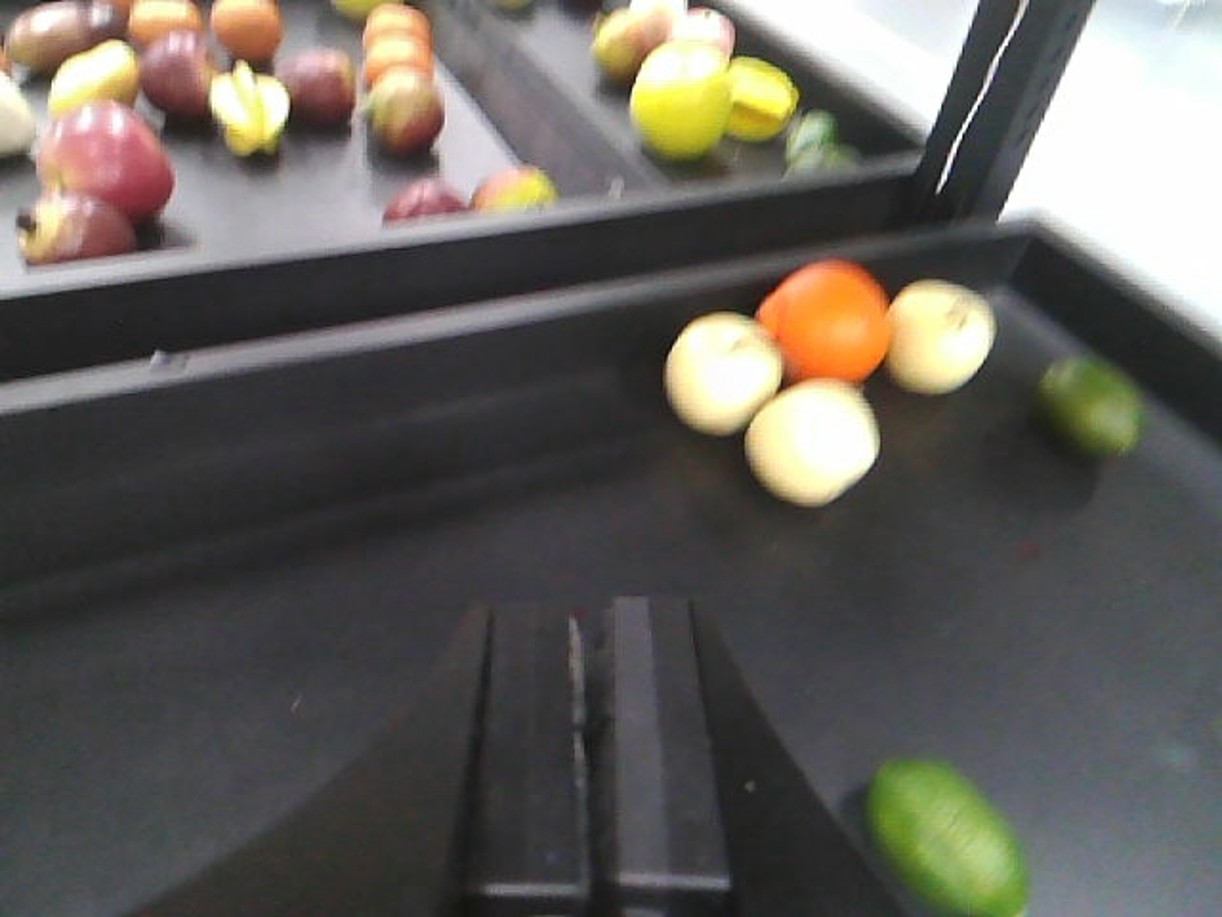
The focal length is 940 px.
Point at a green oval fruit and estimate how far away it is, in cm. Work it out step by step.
Position in the image: (951, 849)
Opposite edges: (904, 884), (990, 805)
Apparent size = sqrt((990 - 904)**2 + (884 - 805)**2) = 117 px
Physical size ~ 5.5 cm
Distance = focal length * physical size / apparent size = 940 * 5.5 / 117 = 44.2 cm
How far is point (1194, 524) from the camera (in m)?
0.679
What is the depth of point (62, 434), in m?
0.569
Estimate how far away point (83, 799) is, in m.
0.454
